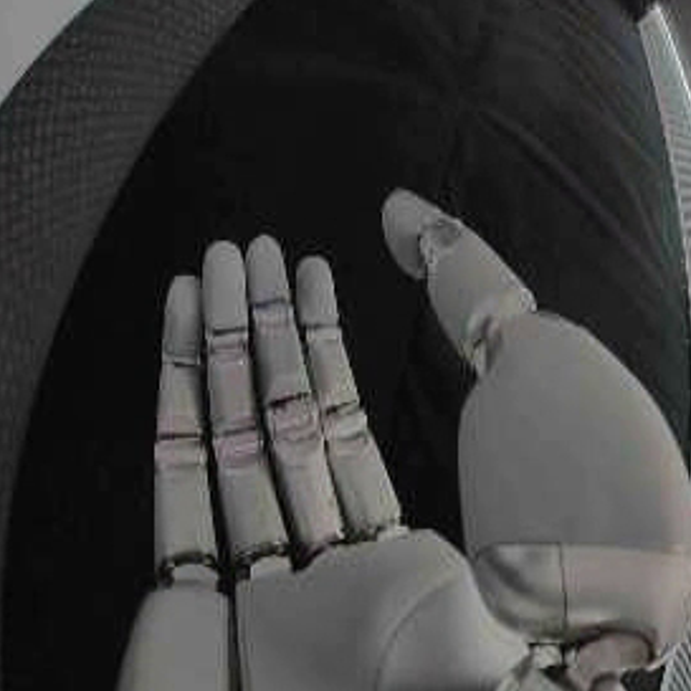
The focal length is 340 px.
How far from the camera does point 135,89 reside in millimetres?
203

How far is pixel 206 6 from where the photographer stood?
0.232 m

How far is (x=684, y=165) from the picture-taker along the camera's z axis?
1.186 meters

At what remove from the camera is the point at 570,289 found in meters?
0.806

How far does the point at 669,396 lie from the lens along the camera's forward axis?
92.2 centimetres

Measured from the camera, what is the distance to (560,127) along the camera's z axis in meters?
0.914
